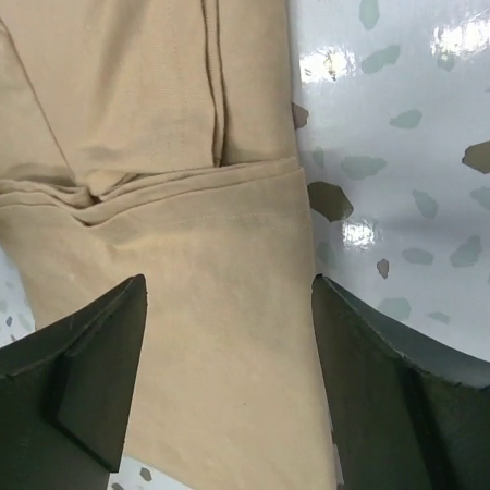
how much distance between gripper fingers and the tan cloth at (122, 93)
about 11.9 cm

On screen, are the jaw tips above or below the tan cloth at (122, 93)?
below

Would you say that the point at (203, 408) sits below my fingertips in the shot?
yes

